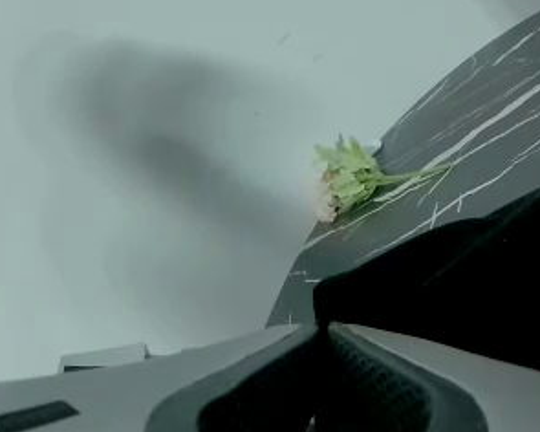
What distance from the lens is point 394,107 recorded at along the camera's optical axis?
518 millimetres

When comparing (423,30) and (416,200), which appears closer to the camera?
(416,200)

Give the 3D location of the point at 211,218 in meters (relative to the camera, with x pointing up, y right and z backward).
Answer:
(-0.006, -0.111, -0.532)

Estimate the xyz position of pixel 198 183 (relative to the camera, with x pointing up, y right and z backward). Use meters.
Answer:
(0.059, -0.134, -0.521)

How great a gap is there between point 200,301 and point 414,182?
45.2 centimetres

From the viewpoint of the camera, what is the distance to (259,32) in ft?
1.579

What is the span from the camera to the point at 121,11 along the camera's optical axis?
45.1 centimetres

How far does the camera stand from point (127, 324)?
0.552m

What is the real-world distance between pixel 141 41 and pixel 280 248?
0.487 meters

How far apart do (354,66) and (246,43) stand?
22.3cm

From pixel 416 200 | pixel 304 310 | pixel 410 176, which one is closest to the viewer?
pixel 416 200

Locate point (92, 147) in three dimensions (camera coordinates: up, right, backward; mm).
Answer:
(123, -342, -492)

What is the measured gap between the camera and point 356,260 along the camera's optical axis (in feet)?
1.119

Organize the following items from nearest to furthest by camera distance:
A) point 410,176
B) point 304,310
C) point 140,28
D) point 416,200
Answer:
point 416,200, point 410,176, point 304,310, point 140,28

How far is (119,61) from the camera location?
0.471 m

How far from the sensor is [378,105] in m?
0.516

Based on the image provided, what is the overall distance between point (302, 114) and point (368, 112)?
139mm

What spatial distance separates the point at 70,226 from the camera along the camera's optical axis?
509 mm

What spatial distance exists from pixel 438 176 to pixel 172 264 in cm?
48.2

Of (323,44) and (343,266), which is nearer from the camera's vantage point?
(343,266)

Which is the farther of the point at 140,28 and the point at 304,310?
the point at 140,28

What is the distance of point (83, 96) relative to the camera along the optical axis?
0.473 metres

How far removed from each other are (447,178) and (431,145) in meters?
0.094
